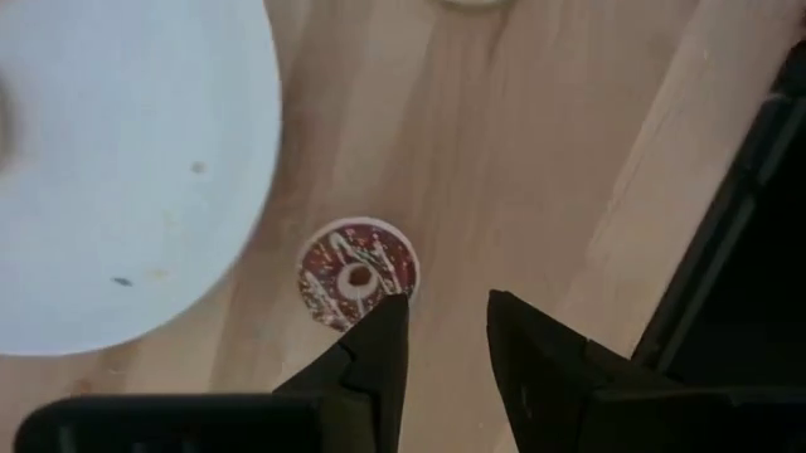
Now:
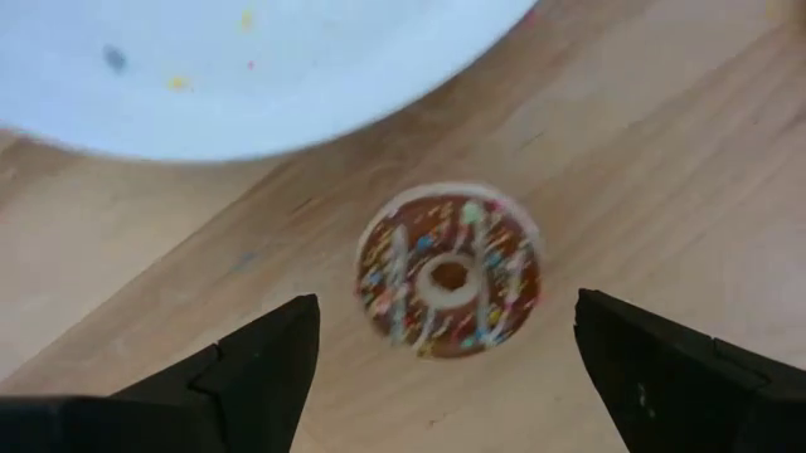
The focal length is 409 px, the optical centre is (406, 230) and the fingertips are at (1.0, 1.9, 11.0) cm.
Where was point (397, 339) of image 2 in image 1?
[349, 327]
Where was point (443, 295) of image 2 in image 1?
[364, 288]
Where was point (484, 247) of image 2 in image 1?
[356, 251]
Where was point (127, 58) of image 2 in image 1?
[127, 277]
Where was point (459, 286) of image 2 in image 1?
[369, 277]
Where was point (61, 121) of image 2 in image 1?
[117, 328]
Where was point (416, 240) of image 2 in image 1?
[319, 272]
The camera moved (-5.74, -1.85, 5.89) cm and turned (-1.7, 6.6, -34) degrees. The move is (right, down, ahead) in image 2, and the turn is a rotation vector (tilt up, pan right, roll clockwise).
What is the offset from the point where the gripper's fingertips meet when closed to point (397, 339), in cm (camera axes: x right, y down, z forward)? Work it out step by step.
In image 1: (349, 327)
Lens distortion: small
With the camera's turn undone = (349, 327) rotated by (1.7, -6.6, 34) degrees = (260, 254)
Shift in x = 260 - 397 = -137 px
Pixels from centre = 260 - 406 = -146 px
Depth = (focal length · move right - pixels from centre · move ahead) / shift = (409 · (-5.74) - (-146) · 5.89) / (-137) = (-2347.66 - (-859.94)) / (-137) = -1487.72 / (-137) = 10.9 cm
Right of the camera = (x - centre x) · depth / focal length = (397 - 406) · 10.9 / 409 = -0.2 cm
Down from the camera = (y - centre y) · depth / focal length = (339 - 230) · 10.9 / 409 = 2.9 cm
Offset = (right, down, depth) - fingertips = (-0.2, 2.9, 10.9) - (1.0, 1.9, 11.0) = (-1.2, 1.0, -0.1) cm
Between the fingers? yes
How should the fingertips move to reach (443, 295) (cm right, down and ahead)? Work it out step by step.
In image 1: (364, 288)
Lens distortion: small
With the camera's turn undone = (364, 288) rotated by (1.7, -6.6, 34) degrees = (296, 230)
Shift in x = 296 - 443 = -147 px
Pixels from centre = 296 - 406 = -110 px
Depth = (focal length · move right - pixels from centre · move ahead) / shift = (409 · (-5.74) - (-110) · 5.89) / (-147) = (-2347.66 - (-647.9)) / (-147) = -1699.76 / (-147) = 11.6 cm
Right of the camera = (x - centre x) · depth / focal length = (443 - 406) · 11.6 / 409 = 1.0 cm
Down from the camera = (y - centre y) · depth / focal length = (295 - 230) · 11.6 / 409 = 1.8 cm
Offset = (right, down, depth) - fingertips = (1.0, 1.8, 11.6) - (1.0, 1.9, 11.0) = (0.0, -0.1, 0.6) cm
Between the fingers? maybe
